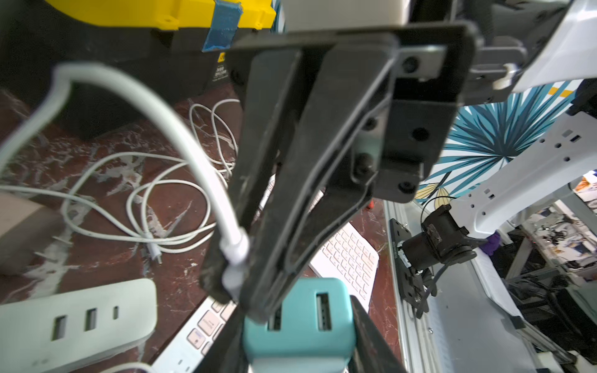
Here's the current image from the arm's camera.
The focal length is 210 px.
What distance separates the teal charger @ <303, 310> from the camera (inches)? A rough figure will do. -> 3 inches
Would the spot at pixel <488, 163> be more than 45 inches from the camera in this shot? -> No
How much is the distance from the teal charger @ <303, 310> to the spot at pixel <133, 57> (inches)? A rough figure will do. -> 9 inches
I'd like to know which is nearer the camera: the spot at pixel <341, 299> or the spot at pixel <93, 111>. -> The spot at pixel <341, 299>
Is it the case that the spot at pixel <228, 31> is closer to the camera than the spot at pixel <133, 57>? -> No
